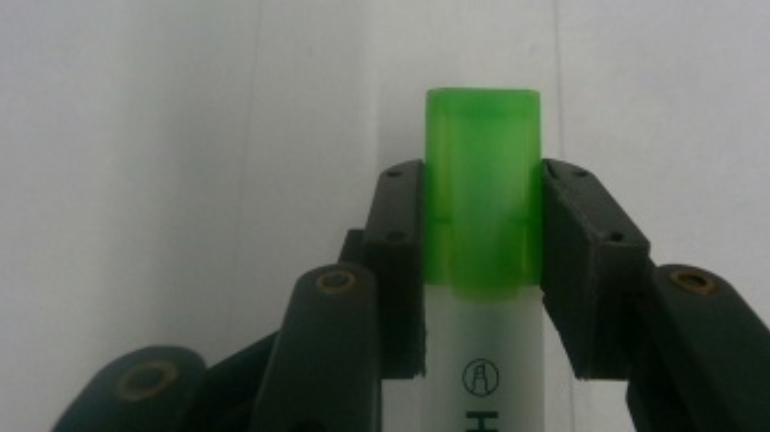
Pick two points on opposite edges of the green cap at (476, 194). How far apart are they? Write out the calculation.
Actual size ≈ 2.1 cm
Opposite edges: (426, 194), (539, 194)
Size in pixels = 539 - 426 = 113 px
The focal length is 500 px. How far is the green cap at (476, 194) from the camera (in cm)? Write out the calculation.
Depth = focal length × actual size / size in pixels = 500 × 2.1 / 113 = 9.3 cm
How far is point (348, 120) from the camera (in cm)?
14.5
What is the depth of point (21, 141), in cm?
13.7
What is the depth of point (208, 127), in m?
0.142
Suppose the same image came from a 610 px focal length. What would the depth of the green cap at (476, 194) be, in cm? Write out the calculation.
Depth = focal length × actual size / size in pixels = 610 × 2.1 / 113 = 11.3 cm
